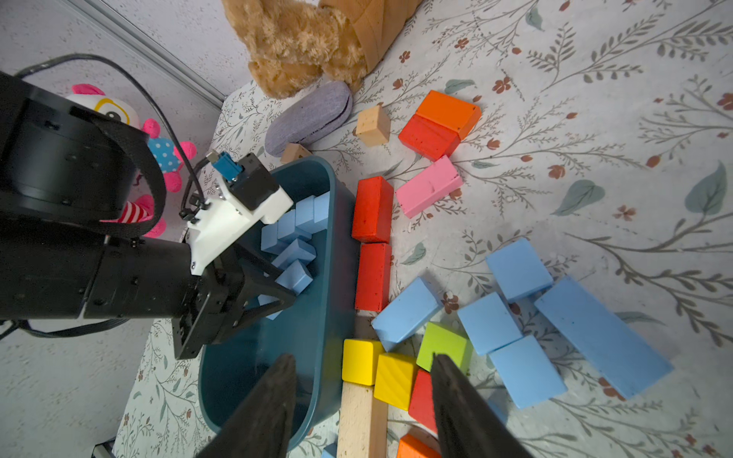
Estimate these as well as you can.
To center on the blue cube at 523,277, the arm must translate right.
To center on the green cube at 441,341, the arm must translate right.
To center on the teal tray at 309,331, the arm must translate left.
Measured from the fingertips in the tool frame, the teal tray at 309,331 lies 63 mm to the left, 141 mm down and 144 mm forward.
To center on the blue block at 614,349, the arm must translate right.
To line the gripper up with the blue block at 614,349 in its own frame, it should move 145 mm to the right and 39 mm down.
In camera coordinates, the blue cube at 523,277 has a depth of 170 mm.
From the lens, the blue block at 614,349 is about 148 mm away.
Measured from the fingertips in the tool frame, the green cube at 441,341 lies 55 mm to the right, 65 mm down and 68 mm forward.
